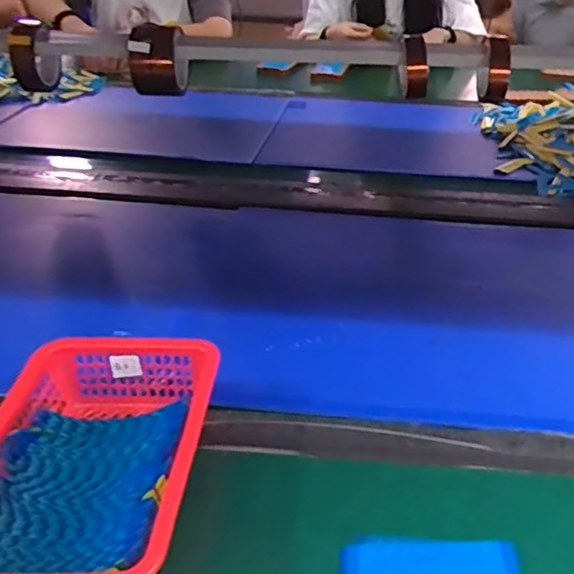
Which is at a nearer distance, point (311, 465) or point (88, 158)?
point (311, 465)

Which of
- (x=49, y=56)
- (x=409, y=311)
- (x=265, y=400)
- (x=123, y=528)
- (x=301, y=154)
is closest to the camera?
(x=123, y=528)

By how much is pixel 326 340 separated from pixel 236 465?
17.0 cm

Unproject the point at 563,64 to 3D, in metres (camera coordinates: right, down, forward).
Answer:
(0.627, -0.506, 1.340)

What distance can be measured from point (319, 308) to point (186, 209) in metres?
0.264

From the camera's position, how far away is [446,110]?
49.91 inches

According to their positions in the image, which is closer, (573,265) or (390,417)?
(390,417)

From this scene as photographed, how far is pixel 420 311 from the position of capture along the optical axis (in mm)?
704

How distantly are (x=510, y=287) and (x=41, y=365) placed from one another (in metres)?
0.502

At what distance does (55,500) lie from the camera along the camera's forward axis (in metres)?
0.461

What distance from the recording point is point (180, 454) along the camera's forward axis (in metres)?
0.474

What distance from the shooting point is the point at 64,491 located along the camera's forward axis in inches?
18.34

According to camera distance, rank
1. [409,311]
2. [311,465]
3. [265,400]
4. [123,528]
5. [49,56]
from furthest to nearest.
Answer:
[49,56], [409,311], [265,400], [311,465], [123,528]

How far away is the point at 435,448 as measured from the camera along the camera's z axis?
0.537m

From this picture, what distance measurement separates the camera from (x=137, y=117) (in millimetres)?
1124

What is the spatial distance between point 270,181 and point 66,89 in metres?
0.452

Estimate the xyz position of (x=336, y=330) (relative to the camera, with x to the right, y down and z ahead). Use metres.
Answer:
(0.054, 0.045, 0.668)

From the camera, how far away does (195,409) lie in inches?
19.98

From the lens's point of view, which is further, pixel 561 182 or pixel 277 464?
pixel 561 182

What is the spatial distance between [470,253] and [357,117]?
54.2 centimetres

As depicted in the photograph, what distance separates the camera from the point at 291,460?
1.782 ft

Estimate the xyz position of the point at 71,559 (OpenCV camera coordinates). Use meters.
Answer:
(-0.128, 0.165, 0.421)

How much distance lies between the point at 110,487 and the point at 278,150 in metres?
0.720
